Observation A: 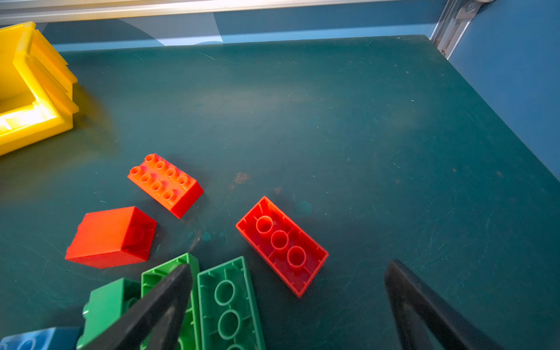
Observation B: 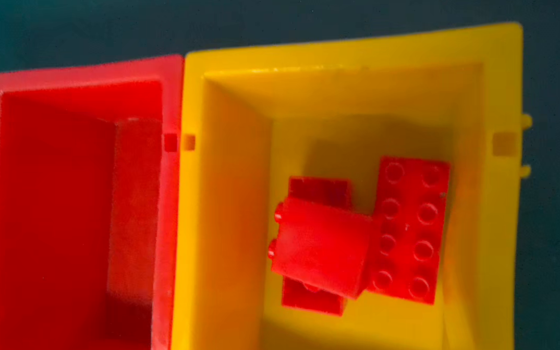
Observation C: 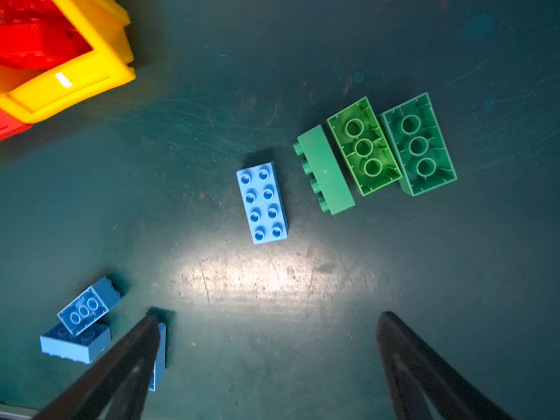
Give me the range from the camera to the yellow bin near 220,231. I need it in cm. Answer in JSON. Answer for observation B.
{"answer_cm": 15.0}
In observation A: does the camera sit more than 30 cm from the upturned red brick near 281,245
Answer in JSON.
{"answer": false}
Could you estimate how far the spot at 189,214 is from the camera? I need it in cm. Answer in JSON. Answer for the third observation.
{"answer_cm": 23.2}
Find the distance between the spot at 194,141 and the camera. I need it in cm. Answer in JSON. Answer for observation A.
{"answer_cm": 23.3}
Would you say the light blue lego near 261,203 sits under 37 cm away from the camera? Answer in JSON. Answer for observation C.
{"answer": true}
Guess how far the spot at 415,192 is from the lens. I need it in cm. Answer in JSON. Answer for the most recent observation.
{"answer_cm": 19.2}
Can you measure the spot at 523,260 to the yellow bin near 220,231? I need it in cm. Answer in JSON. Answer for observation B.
{"answer_cm": 14.4}
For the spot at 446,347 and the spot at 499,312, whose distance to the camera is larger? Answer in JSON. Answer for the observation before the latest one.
{"answer": "spot at 446,347"}
